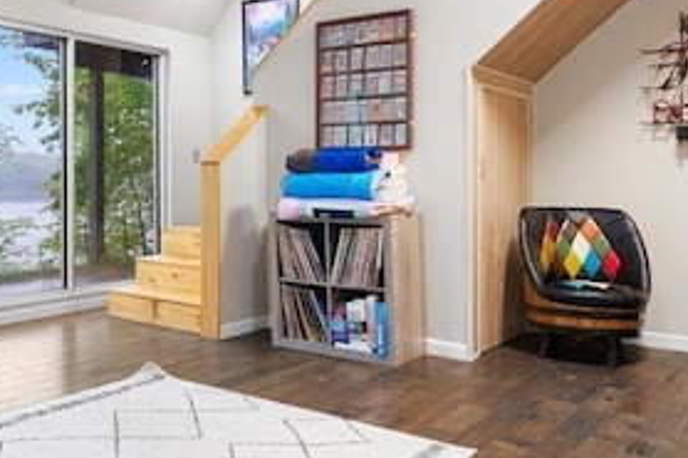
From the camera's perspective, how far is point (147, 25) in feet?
19.1

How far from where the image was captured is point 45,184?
5233 mm

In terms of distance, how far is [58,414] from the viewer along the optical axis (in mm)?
2963

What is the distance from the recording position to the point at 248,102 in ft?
20.9

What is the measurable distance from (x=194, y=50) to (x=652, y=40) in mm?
3473

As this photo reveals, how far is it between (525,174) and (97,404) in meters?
3.02

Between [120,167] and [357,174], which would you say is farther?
[120,167]

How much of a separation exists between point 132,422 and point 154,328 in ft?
6.46

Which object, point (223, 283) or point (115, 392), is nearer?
point (115, 392)

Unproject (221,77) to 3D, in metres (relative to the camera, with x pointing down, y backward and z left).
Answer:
(-1.34, -6.53, 1.09)

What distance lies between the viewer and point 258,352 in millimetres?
4242

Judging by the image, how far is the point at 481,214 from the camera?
4317mm

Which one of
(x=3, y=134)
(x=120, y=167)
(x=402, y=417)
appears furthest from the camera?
(x=120, y=167)

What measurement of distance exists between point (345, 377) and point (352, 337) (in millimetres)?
434

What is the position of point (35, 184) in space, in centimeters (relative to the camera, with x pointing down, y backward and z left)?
(-32, -516, 224)

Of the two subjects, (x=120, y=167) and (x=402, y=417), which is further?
(x=120, y=167)

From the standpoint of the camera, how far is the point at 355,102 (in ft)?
14.8

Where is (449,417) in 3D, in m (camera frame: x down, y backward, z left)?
(0.75, -3.26, -0.39)

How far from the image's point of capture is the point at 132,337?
4.51 metres

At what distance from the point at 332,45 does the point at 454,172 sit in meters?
1.05

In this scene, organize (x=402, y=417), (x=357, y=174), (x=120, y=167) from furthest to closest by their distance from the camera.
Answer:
(x=120, y=167), (x=357, y=174), (x=402, y=417)

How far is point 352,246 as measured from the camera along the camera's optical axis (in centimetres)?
417

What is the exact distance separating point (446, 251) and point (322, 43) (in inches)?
56.0
